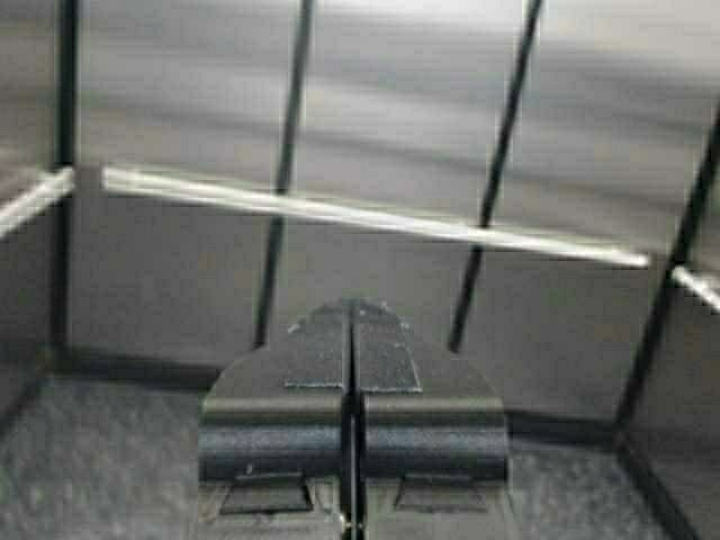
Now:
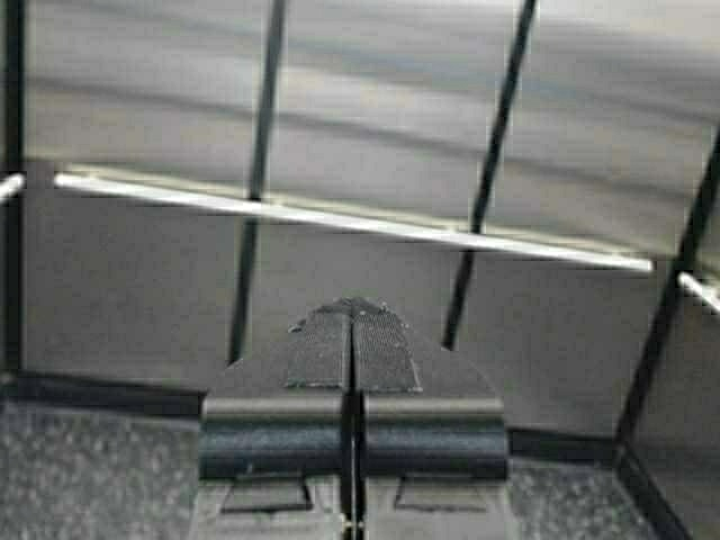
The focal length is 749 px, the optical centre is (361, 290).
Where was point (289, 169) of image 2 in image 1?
[314, 170]
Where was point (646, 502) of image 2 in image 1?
[644, 484]
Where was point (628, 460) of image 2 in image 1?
[627, 445]
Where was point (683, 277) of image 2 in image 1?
[675, 269]
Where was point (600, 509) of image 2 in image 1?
[598, 488]
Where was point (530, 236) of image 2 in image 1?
[533, 233]
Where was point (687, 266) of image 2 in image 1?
[679, 259]
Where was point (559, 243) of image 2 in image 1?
[560, 240]
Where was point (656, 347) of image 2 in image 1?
[651, 338]
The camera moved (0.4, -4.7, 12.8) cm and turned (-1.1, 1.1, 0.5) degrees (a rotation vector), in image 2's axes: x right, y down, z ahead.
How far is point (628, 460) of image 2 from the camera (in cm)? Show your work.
Same point in image 1: (627, 445)
Lens distortion: small
Without the rotation = (627, 445) rotated by (1.1, -1.1, -0.5) degrees = (611, 427)
Shift in y = 427 - 460 = -33 px
Pixels from centre = 427 - 290 = 137 px
Depth = (focal length * move down - pixels from centre * move ahead) / shift = (749 * (-4.7) - 137 * 12.8) / (-33) = (-3520.3 - 1753.6) / (-33) = -5273.9 / (-33) = 159.8 cm
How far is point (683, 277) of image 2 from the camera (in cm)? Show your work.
Same point in image 1: (675, 269)
Lens distortion: small
Without the rotation = (675, 269) rotated by (1.1, -1.1, -0.5) degrees = (658, 252)
Shift in x = 658 - 683 = -25 px
Pixels from centre = 658 - 361 = 297 px
Depth = (focal length * move right - pixels from centre * move ahead) / shift = (749 * 0.4 - 297 * 12.8) / (-25) = (299.6 - 3801.6) / (-25) = -3502 / (-25) = 140.1 cm
